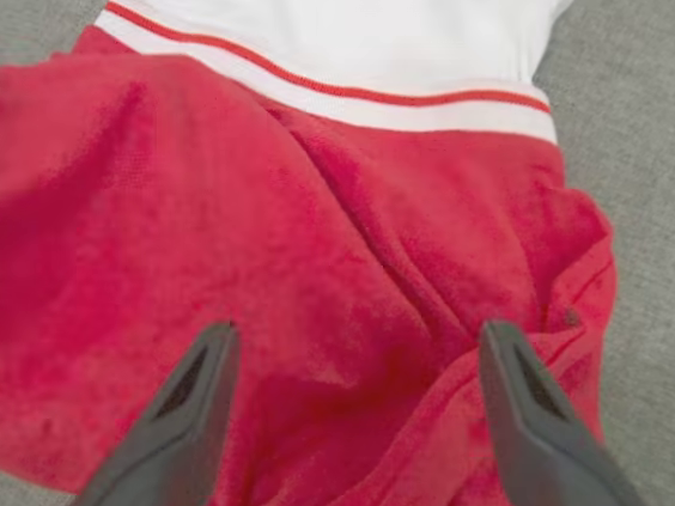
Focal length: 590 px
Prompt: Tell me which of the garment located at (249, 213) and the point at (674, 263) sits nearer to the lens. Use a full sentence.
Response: In the depth comparison of the garment located at (249, 213) and the point at (674, 263), the closer one is the garment located at (249, 213).

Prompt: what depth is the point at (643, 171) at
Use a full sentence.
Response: The estimated depth of the point at (643, 171) from the camera is 19 centimeters.

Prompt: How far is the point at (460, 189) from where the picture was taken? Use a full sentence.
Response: The point at (460, 189) lies at roughly 17 centimeters from the camera.

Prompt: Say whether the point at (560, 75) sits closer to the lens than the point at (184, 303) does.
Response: No.

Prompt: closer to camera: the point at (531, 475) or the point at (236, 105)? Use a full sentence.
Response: Between the point at (531, 475) and the point at (236, 105), the one closer to the camera is the point at (531, 475).

